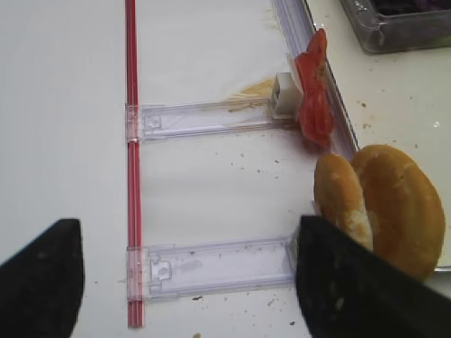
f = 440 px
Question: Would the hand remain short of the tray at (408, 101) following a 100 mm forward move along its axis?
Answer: yep

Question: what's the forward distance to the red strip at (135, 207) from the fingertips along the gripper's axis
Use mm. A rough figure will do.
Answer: approx. 215 mm

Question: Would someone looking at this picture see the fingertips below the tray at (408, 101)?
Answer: yep

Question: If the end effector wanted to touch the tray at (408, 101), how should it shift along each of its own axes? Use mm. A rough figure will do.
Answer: right: 204 mm; down: 41 mm; forward: 290 mm

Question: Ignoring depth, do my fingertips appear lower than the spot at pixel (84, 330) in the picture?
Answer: nope

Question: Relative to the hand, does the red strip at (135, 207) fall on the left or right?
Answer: left

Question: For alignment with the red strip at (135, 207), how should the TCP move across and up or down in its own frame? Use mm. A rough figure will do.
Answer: left: 41 mm; down: 108 mm

